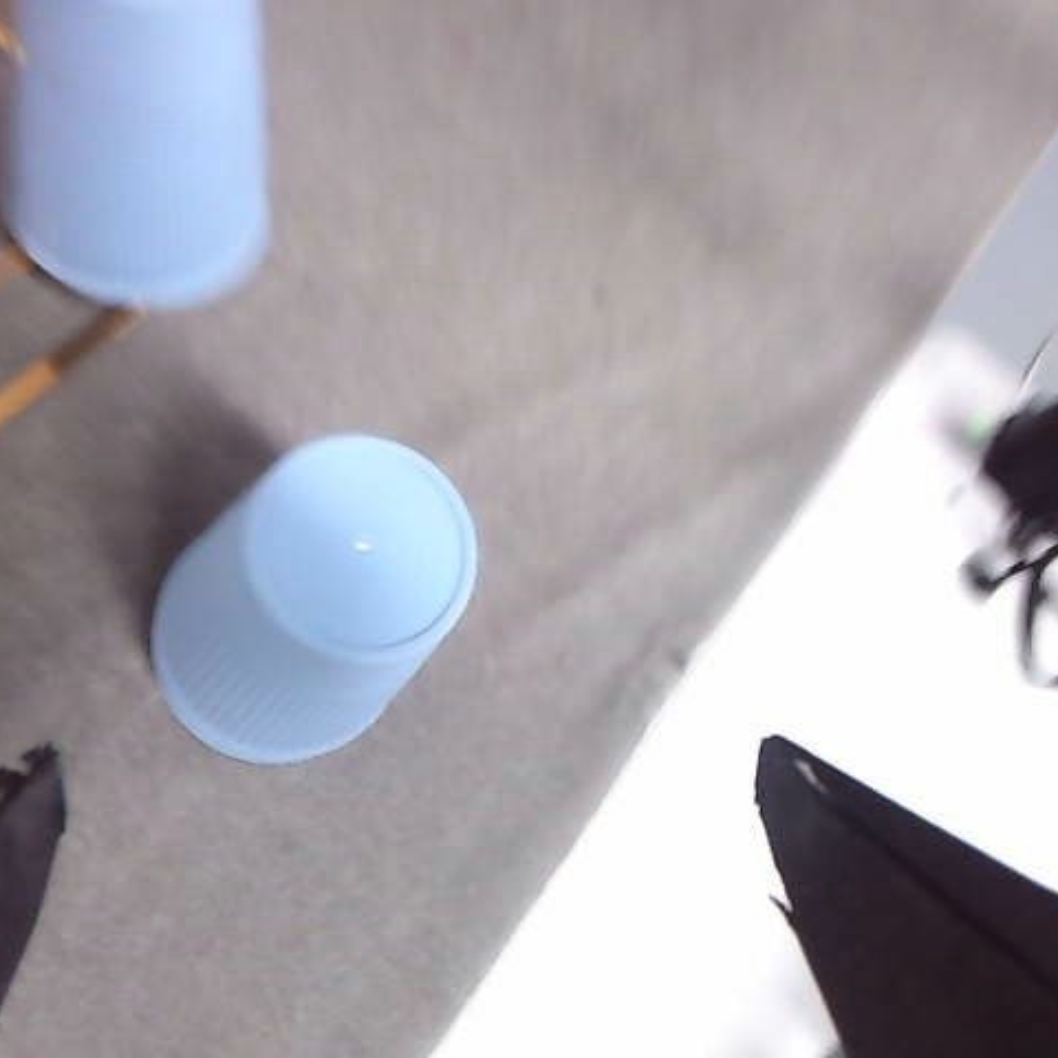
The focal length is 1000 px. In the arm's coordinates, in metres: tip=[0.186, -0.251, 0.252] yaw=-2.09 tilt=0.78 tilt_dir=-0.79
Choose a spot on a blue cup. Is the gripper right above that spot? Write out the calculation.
Blue cup: pixel (135, 164)
Spot straight below the gripper: (244, 874)
Error right in the picture ≈ -0.052 m
Error up in the picture ≈ 0.183 m
Picture right, in the arm's axes = (cos(yaw), sin(yaw)) = (cos(-2.09), sin(-2.09)) = (-0.496, -0.868)
Picture up, in the arm's axes = (-sin(yaw), cos(yaw)) = (0.868, -0.496)
Move = error right × picture right + error up × picture up = -0.052 × (-0.496, -0.868) + 0.183 × (0.868, -0.496) = (0.185, -0.046) m
Goal = tip + move = (0.186, -0.251) + (0.185, -0.046) = (0.371, -0.297) m
Length of the move = √(0.185² + (-0.046)²) = 0.191 m
Lined up (within 0.02 m)? 0.191 ≥ 0.02, so no
